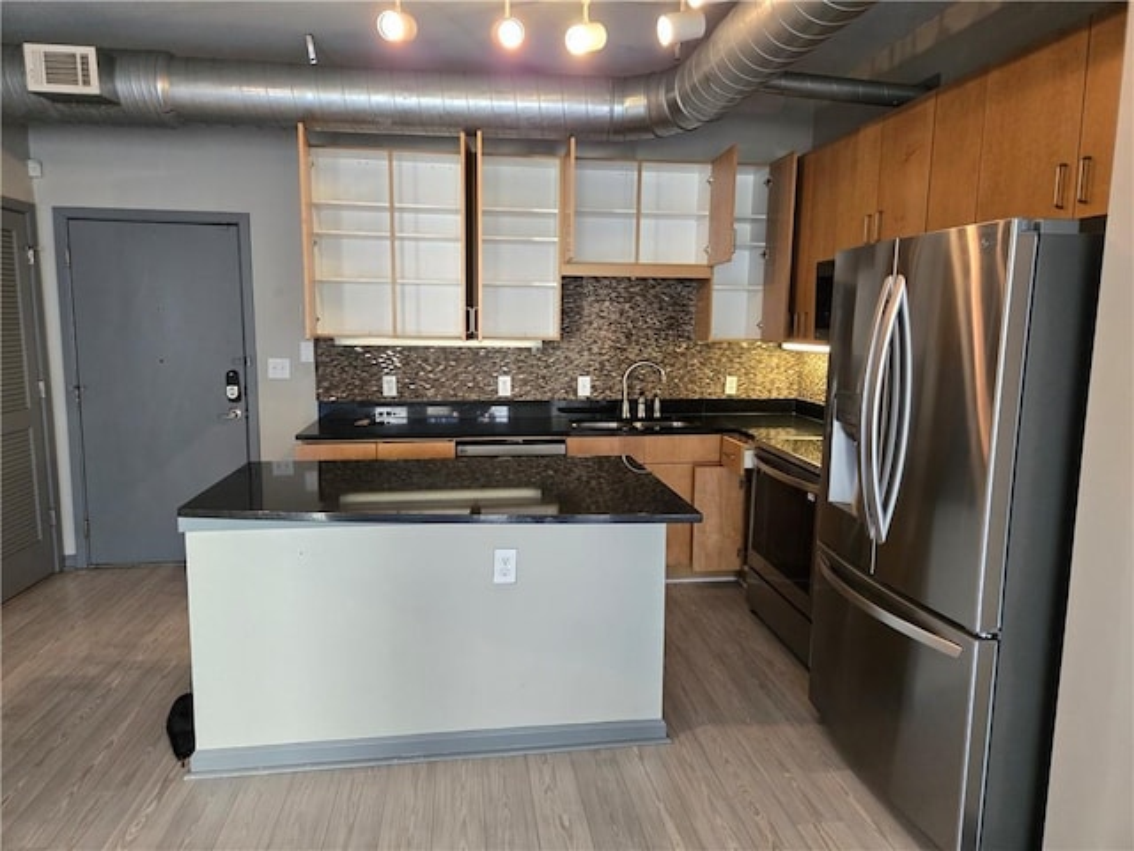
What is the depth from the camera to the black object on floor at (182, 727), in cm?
244.5
